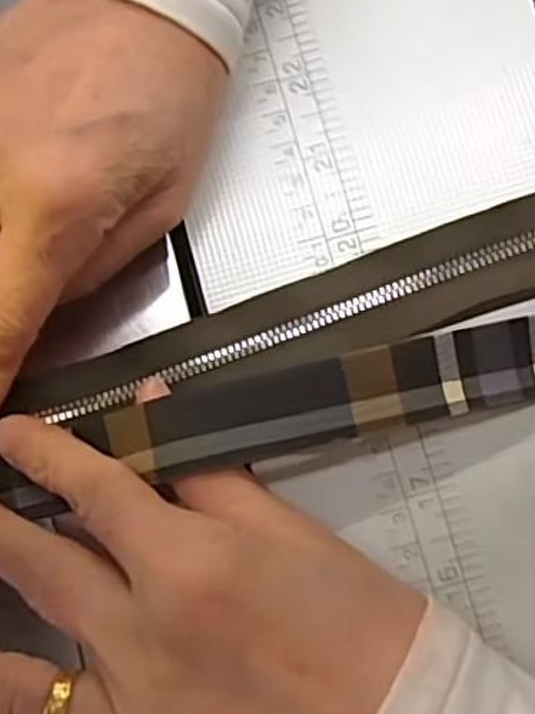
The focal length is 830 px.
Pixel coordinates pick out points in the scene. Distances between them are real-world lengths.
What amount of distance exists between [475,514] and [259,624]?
0.078m

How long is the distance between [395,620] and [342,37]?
166 millimetres

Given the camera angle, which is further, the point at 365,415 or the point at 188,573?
the point at 365,415

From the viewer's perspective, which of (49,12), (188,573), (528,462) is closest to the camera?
(188,573)

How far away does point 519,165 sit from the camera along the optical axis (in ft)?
0.774

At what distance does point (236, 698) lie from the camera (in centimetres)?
18.2

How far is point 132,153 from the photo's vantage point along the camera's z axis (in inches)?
7.98

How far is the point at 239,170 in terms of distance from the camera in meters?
0.243

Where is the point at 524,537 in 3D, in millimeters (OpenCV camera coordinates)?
(71, 49, 228)

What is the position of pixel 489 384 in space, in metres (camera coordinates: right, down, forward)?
(0.060, 0.007, 0.221)

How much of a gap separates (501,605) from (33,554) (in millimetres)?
123

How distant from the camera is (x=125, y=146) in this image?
7.91 inches

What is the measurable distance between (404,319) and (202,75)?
8.6cm

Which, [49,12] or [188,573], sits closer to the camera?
[188,573]

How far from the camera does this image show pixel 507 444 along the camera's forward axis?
23.0 centimetres

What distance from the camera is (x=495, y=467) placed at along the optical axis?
9.05 inches

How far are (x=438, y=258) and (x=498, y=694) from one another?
113 millimetres

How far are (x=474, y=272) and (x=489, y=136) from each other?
0.137 feet

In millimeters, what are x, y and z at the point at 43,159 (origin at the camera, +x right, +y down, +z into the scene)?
(-51, -46, 192)

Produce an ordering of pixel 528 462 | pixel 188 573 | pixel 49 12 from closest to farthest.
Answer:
1. pixel 188 573
2. pixel 49 12
3. pixel 528 462

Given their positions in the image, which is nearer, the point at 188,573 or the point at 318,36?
the point at 188,573

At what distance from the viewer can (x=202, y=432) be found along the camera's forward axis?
0.709 feet

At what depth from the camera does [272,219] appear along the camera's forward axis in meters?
0.241
